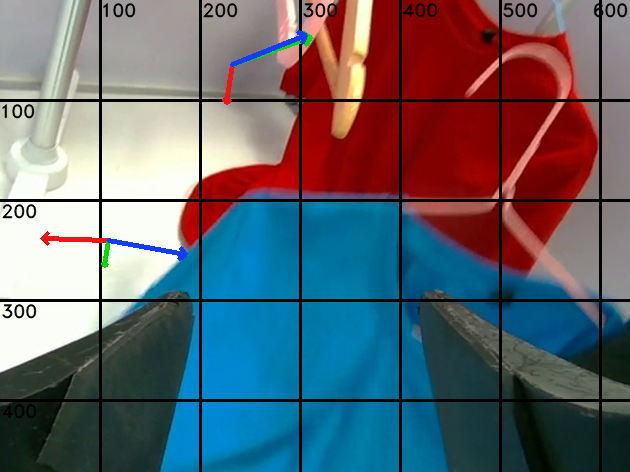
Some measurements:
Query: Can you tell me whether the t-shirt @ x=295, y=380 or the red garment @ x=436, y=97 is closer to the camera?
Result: The t-shirt.
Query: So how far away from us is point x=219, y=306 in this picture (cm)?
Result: 40.1 centimetres.
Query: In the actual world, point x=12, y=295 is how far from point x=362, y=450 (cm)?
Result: 32.8 centimetres.
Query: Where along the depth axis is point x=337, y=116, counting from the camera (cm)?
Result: 34.9 centimetres.
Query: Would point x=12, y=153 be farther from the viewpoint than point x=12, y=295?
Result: Yep.
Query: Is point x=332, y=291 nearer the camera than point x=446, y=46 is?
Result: Yep.
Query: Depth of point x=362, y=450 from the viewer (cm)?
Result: 37.7 centimetres.
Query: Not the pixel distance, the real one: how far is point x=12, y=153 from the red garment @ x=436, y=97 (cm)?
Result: 47.7 centimetres.
